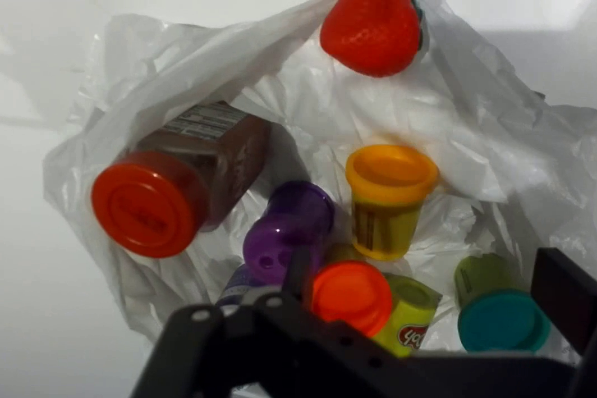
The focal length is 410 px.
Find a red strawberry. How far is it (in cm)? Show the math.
Location: (373, 39)
Edges: (319, 39), (422, 39)
Size in pixels = 422 - 319 = 103 px
Real size ~ 4.6 cm
Distance = focal length * real size / size in pixels = 410 * 4.6 / 103 = 18.3 cm
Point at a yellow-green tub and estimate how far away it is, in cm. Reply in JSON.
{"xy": [407, 320], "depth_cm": 26.9}
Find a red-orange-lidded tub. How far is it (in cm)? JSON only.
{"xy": [352, 297], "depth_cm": 23.3}
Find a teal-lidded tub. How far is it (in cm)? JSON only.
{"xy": [502, 315], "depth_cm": 23.6}
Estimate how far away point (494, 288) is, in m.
0.239
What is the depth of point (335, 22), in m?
0.181
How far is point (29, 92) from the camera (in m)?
0.267
